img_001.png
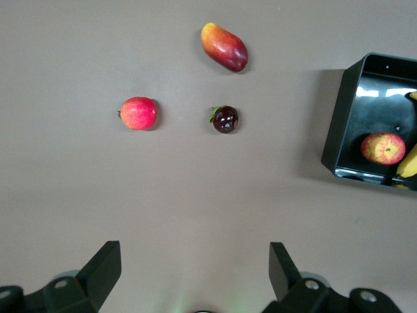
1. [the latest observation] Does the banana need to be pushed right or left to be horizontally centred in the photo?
left
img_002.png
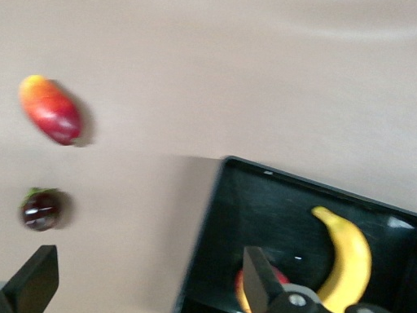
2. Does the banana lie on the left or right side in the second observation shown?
right
